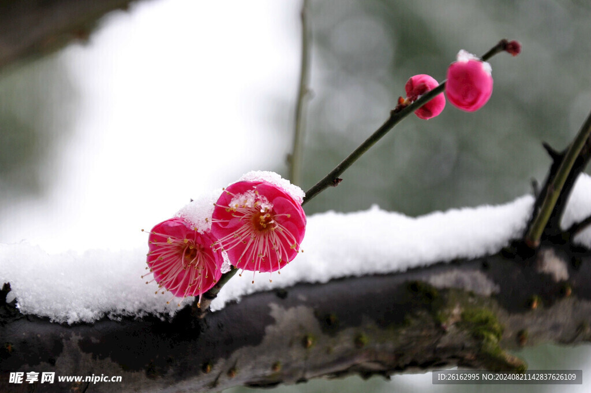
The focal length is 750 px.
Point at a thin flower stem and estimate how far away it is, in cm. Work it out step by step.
Position in the image: (384, 130)
Edges: (303, 199), (506, 40)
Size in the image = √((506 − 303)² + (199 − 40)²) = 258 px
Actual size ≈ 6.2 cm
Depth = focal length × actual size / size in the image = 750 × 6.2 / 258 = 18.0 cm
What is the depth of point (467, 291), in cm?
24.9
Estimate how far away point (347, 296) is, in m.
0.241
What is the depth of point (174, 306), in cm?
22.1
